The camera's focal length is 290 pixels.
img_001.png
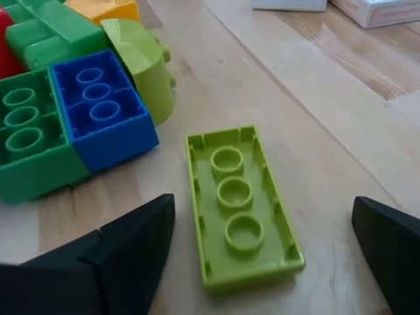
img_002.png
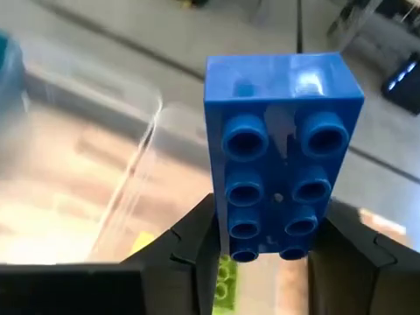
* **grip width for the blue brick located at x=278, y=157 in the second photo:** 0.033 m.
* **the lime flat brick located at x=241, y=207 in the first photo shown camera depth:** 0.104 m.
